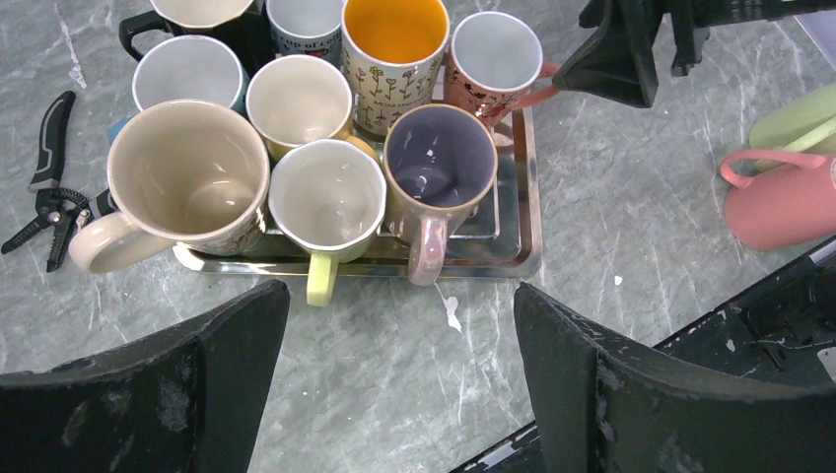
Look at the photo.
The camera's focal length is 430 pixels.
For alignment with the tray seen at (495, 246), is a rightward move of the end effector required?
yep

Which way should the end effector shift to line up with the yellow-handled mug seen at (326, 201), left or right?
left

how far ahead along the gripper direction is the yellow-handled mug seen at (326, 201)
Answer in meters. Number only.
0.191

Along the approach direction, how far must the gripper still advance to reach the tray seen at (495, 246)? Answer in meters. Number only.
0.183

